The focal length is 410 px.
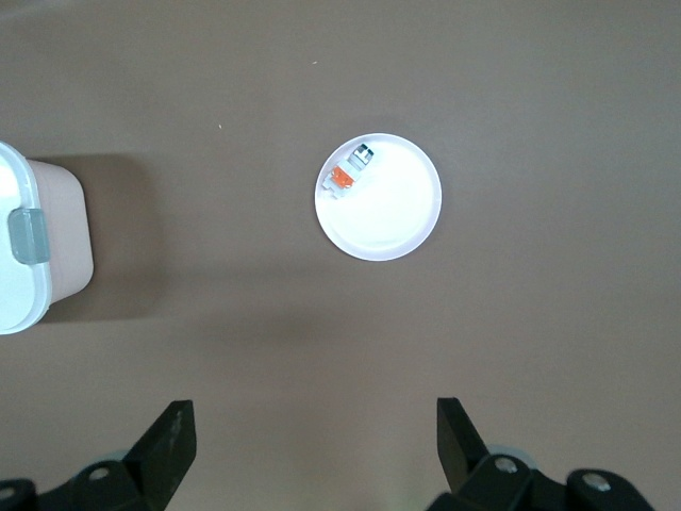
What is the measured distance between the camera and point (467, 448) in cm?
11.4

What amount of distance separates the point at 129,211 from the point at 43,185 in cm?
12.9

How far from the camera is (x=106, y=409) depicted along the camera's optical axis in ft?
2.218

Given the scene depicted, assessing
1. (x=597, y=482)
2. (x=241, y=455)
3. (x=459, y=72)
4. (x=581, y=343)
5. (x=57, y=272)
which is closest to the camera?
(x=597, y=482)

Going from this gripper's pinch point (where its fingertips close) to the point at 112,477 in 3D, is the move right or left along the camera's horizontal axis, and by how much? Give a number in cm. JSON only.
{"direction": "left", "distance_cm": 4.7}

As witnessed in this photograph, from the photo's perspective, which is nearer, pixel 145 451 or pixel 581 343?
pixel 145 451

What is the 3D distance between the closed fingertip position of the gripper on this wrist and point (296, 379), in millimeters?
518

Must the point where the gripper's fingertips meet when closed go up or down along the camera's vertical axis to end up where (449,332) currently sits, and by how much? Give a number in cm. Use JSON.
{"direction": "down", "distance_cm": 5.8}

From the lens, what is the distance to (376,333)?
0.645 m

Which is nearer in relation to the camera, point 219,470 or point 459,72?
point 459,72

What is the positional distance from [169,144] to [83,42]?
0.191m

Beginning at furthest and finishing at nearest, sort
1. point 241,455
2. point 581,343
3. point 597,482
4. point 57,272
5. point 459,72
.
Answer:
point 241,455 → point 581,343 → point 459,72 → point 57,272 → point 597,482

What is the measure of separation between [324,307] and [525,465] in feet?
1.786

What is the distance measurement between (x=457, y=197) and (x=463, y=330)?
0.206 m

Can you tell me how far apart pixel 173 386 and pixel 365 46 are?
0.605m

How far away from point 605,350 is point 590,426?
127 millimetres

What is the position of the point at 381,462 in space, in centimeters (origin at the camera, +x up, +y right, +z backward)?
(-33.8, 6.3, -67.4)

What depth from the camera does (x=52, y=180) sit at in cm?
54.3

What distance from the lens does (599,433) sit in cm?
65.5

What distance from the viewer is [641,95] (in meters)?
0.587

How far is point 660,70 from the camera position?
58.2 cm

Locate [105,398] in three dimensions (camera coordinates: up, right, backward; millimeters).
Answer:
(-234, -391, -674)

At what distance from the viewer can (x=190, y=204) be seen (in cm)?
62.7

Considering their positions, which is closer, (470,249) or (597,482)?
(597,482)

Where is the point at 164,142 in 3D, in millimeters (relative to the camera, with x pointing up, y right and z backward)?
(173, -269, -616)

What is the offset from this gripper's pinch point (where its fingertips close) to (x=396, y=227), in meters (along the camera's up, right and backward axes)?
(0.105, 0.091, -0.456)

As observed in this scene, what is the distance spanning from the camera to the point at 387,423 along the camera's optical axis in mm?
664
